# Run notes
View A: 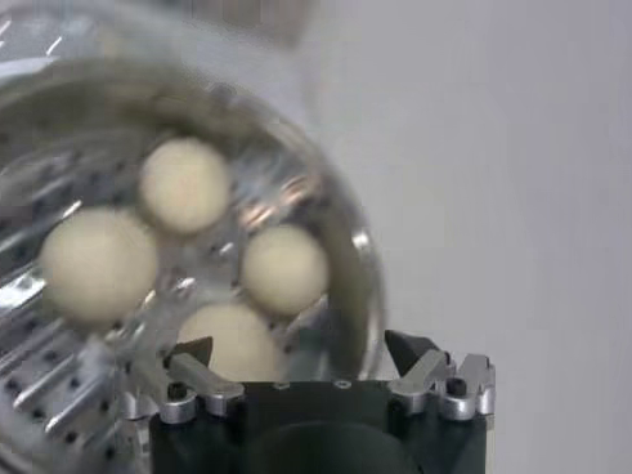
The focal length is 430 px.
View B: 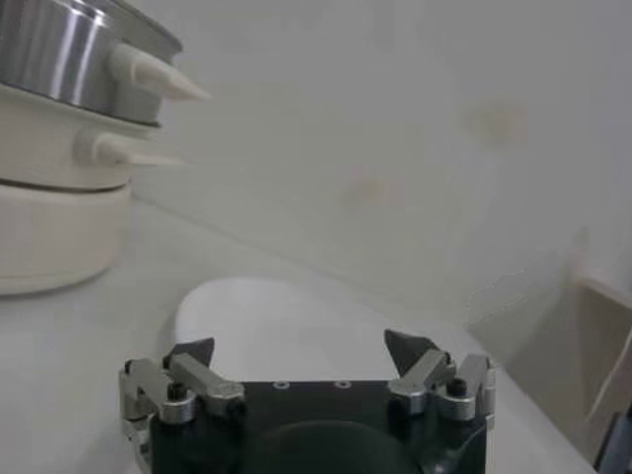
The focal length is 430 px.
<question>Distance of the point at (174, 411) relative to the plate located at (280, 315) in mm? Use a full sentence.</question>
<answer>The 3D distance between the plate located at (280, 315) and the point at (174, 411) comes to 303 mm.</answer>
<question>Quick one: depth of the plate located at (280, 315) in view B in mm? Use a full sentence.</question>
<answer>Measured from the camera, the plate located at (280, 315) in view B is 441 mm away.</answer>
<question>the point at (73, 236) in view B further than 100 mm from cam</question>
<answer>Yes</answer>
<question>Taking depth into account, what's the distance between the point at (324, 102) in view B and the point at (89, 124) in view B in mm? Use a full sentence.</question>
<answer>The point at (324, 102) in view B and the point at (89, 124) in view B sit about 435 mm from each other.</answer>
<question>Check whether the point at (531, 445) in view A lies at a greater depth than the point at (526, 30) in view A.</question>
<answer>No</answer>
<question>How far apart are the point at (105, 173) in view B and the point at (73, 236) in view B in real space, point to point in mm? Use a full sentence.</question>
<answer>Measured in 3D, the distance from the point at (105, 173) in view B to the point at (73, 236) in view B is 53 mm.</answer>
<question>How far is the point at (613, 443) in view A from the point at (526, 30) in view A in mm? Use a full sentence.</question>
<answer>As the crow flies, the point at (613, 443) in view A to the point at (526, 30) in view A is 419 mm.</answer>
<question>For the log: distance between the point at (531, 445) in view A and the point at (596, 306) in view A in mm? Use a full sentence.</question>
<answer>A string stretched from the point at (531, 445) in view A to the point at (596, 306) in view A would measure 139 mm.</answer>
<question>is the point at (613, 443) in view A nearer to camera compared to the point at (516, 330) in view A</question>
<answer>Yes</answer>
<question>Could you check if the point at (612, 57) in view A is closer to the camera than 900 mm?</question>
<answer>Yes</answer>
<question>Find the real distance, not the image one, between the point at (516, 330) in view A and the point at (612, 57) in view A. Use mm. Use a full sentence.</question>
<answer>The 3D distance between the point at (516, 330) in view A and the point at (612, 57) in view A comes to 272 mm.</answer>
